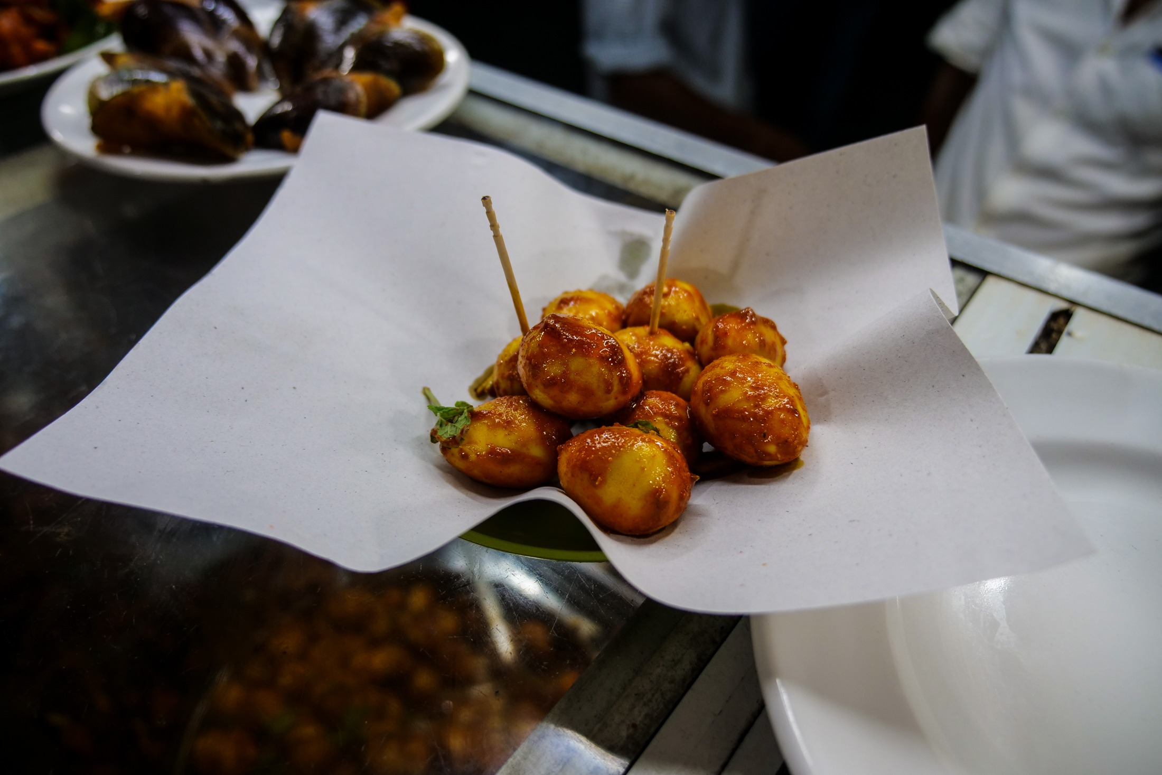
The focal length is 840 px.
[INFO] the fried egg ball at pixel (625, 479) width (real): 2.4 cm.
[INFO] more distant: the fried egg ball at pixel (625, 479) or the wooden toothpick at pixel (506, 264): The wooden toothpick.
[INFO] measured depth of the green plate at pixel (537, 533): 20.0 cm.
